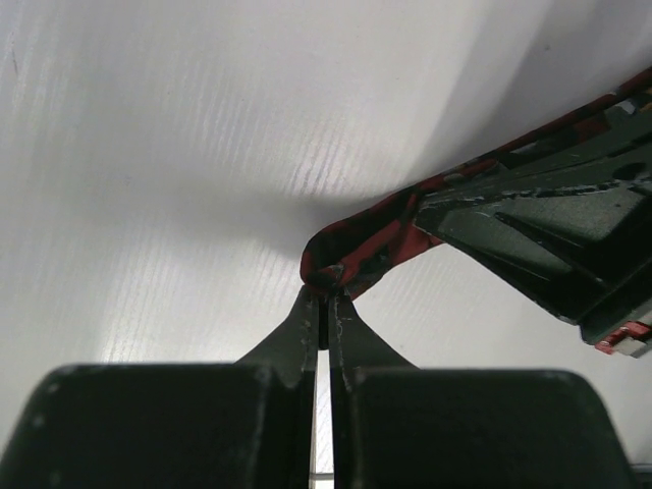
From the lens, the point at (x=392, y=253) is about 17.3 cm away.
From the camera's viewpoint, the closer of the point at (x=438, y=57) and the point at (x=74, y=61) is the point at (x=74, y=61).
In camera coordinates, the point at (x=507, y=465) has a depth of 3.0 cm.
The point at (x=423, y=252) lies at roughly 19.7 cm from the camera.
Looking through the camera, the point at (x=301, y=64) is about 15.0 cm away.
